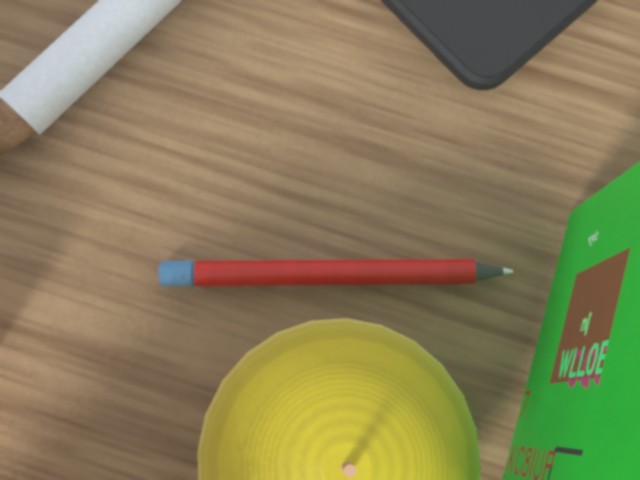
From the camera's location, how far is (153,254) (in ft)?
0.782

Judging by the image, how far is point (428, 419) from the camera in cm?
17.2

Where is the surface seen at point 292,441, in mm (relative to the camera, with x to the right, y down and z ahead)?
(-6, 43, 166)

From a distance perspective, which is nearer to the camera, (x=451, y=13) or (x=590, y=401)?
(x=590, y=401)

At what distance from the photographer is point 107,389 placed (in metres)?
0.229

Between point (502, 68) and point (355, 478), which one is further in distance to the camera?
point (502, 68)

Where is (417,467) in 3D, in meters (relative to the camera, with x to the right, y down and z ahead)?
(0.021, 0.049, 0.166)

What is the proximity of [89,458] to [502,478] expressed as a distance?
0.121m

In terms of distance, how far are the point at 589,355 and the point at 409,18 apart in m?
0.124

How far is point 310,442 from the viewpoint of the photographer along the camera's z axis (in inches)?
6.52

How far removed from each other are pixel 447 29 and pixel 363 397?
13.4cm

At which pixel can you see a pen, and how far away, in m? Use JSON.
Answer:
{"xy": [326, 272], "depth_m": 0.231}

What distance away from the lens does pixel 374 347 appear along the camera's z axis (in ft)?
0.591

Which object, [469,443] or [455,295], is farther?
[455,295]

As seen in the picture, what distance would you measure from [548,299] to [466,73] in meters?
0.076

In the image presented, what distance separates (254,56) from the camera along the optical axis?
0.833 ft

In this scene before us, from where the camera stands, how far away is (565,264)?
23.1 centimetres

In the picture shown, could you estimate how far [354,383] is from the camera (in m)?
0.171
